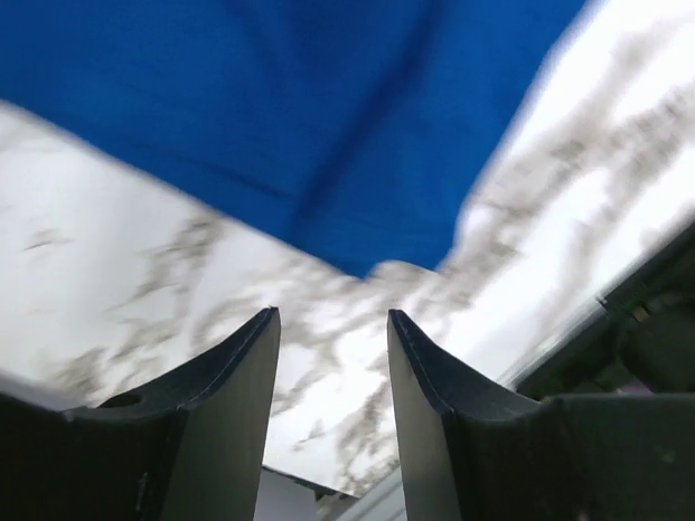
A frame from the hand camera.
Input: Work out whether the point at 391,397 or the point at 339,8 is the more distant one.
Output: The point at 391,397
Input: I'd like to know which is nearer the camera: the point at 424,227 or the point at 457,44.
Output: The point at 457,44
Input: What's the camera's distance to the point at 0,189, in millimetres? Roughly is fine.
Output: Approximately 188 mm
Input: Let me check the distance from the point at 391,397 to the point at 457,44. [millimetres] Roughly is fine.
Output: Approximately 215 mm
